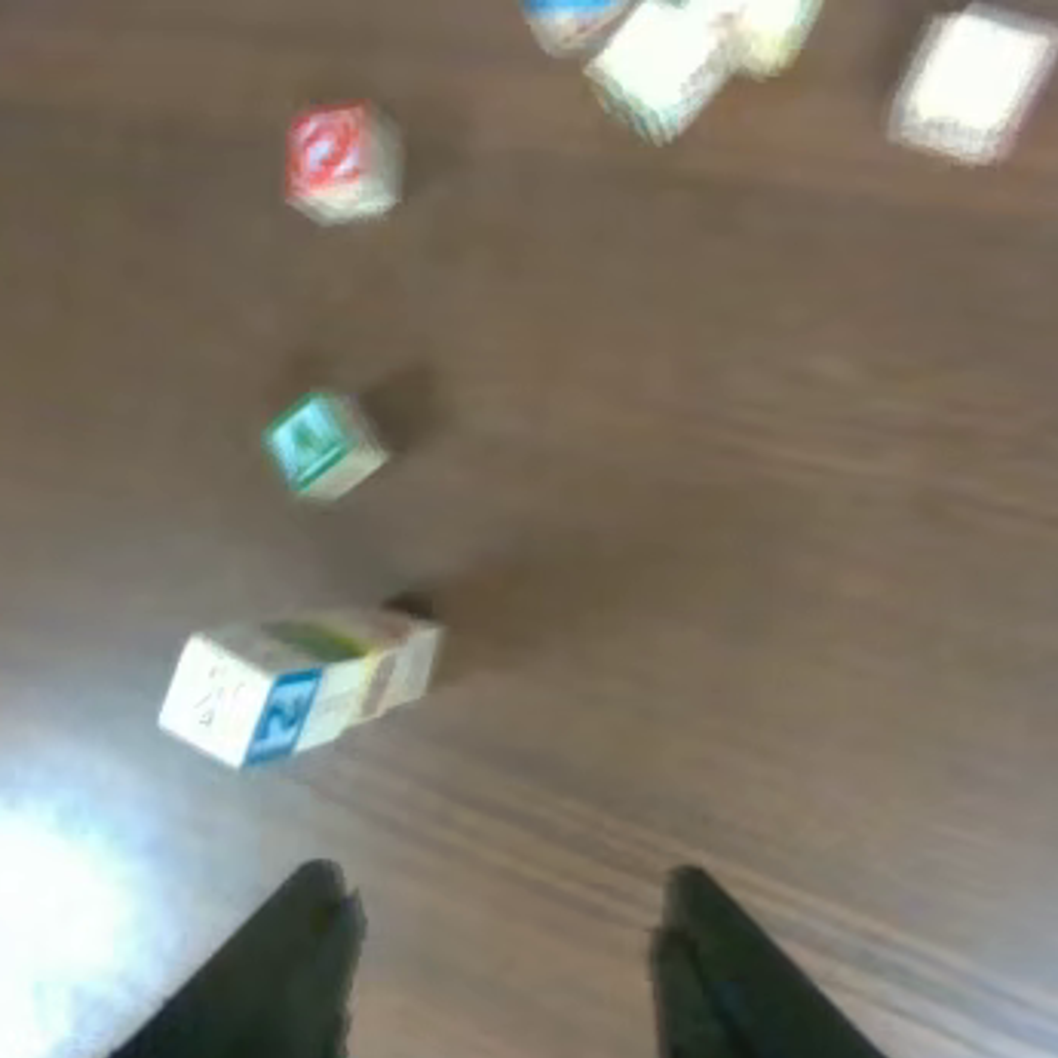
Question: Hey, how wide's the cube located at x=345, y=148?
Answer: 4.3 cm

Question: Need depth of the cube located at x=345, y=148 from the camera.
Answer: 37.7 cm

